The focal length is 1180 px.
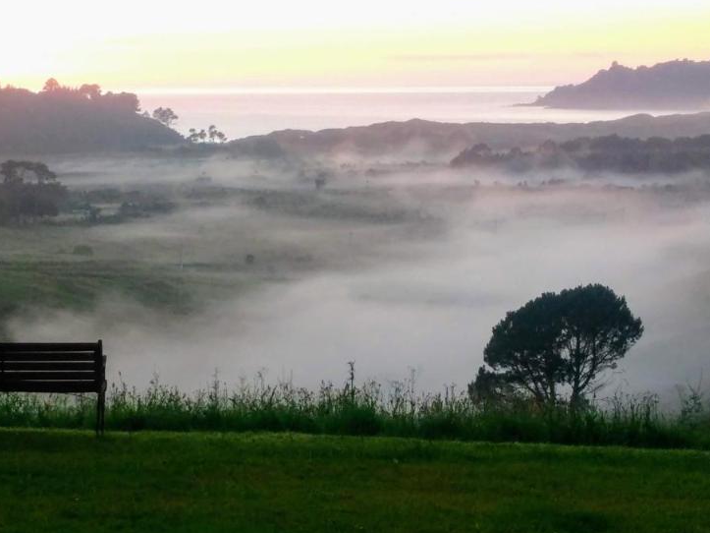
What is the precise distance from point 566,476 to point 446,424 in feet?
8.38

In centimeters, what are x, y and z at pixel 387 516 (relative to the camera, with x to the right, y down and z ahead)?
(20, 157, 738)

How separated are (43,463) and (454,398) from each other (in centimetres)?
494

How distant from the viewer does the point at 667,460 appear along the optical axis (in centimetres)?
964

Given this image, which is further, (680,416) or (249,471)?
(680,416)

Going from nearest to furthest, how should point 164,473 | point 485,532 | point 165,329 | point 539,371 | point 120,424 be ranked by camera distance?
point 485,532, point 164,473, point 120,424, point 539,371, point 165,329

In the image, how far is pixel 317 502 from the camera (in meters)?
7.78

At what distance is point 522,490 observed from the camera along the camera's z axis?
834 cm

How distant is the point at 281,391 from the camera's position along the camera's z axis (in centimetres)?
1264

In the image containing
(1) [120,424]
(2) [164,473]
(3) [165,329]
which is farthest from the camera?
(3) [165,329]

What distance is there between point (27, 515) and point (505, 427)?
5373mm

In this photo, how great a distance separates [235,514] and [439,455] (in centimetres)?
262

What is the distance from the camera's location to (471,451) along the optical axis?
9690mm

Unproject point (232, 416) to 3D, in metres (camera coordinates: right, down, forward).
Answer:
(-1.19, 1.45, 11.37)

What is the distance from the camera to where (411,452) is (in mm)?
9606

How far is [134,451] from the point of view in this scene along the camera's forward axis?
933 centimetres

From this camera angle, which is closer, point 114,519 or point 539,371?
point 114,519

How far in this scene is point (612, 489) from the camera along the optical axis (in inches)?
334

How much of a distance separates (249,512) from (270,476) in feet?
3.81

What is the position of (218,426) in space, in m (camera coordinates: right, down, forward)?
(-1.30, 1.53, 11.19)

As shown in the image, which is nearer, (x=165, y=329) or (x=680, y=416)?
(x=680, y=416)

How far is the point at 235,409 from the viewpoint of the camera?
1165 centimetres

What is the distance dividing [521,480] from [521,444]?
5.06 ft
